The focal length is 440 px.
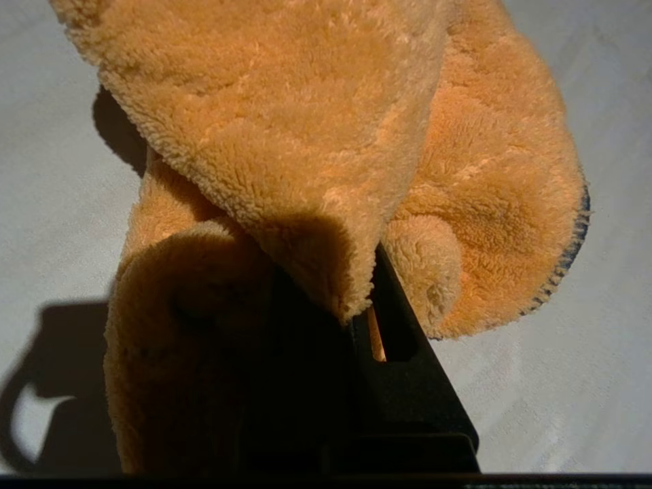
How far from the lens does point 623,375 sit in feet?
0.70

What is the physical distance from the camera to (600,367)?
20.9 cm

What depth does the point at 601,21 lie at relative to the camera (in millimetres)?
258

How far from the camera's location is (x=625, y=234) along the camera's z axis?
230 millimetres

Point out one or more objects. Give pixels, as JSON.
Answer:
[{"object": "cloth", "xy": [335, 136]}]

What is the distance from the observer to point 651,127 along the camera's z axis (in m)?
0.25

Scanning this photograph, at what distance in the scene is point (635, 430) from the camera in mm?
208

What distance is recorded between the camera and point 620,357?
0.701 feet

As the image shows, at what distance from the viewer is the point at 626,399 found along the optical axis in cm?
21.0
